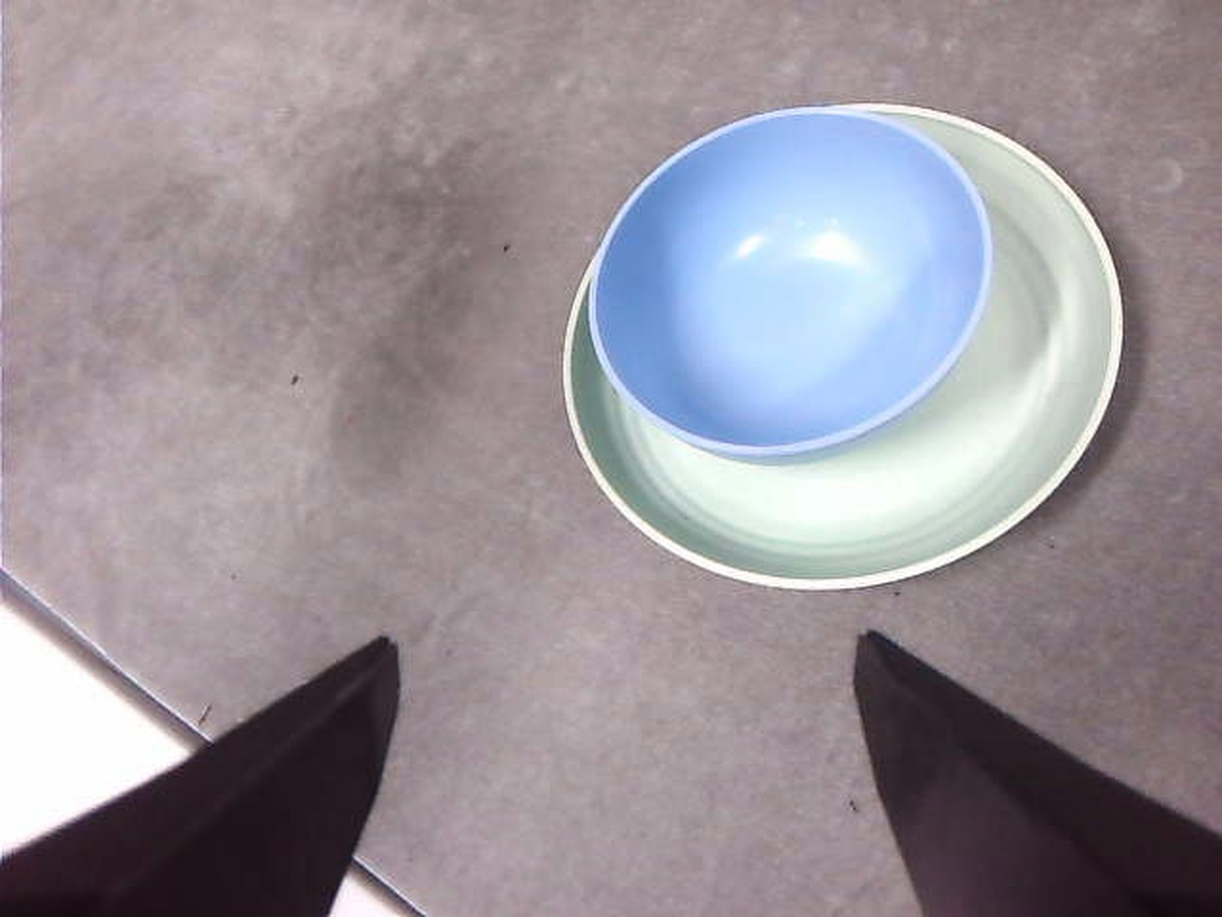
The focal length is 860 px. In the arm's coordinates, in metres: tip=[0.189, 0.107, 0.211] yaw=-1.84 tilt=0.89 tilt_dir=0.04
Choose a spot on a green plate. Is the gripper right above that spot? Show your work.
Green plate: at (1012, 478)
Where the gripper would land: (824, 792)
Error right in the picture ≈ 0.073 m
Error up in the picture ≈ 0.095 m
Picture right, in the arm's axes = (cos(yaw), sin(yaw)) = (cos(-1.84), sin(-1.84)) = (-0.266, -0.964)
Picture up, in the arm's axes = (-sin(yaw), cos(yaw)) = (0.964, -0.266)
Move = error right × picture right + error up × picture up = 0.073 × (-0.266, -0.964) + 0.095 × (0.964, -0.266) = (0.072, -0.096) m
Goal = tip + move = (0.189, 0.107) + (0.072, -0.096) = (0.261, 0.011) m
Length of the move = √(0.072² + (-0.096)²) = 0.120 m
Lined up (within 0.02 m)? 0.120 ≥ 0.02, so no
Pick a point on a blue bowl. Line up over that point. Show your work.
Blue bowl: at (791, 279)
Where the gripper would land: (824, 792)
Error right in the picture ≈ 0.007 m (measured parallel to the ground, though from here the point appears left of the landing spot)
Error up in the picture ≈ 0.196 m
Picture right, in the arm's axes = (cos(yaw), sin(yaw)) = (cos(-1.84), sin(-1.84)) = (-0.266, -0.964)
Picture up, in the arm's axes = (-sin(yaw), cos(yaw)) = (0.964, -0.266)
Move = error right × picture right + error up × picture up = 0.007 × (-0.266, -0.964) + 0.196 × (0.964, -0.266) = (0.187, -0.059) m
Goal = tip + move = (0.189, 0.107) + (0.187, -0.059) = (0.376, 0.048) m
Length of the move = √(0.187² + (-0.059)²) = 0.196 m
Lined up before the move (within 0.02 m)? 0.196 ≥ 0.02, so no
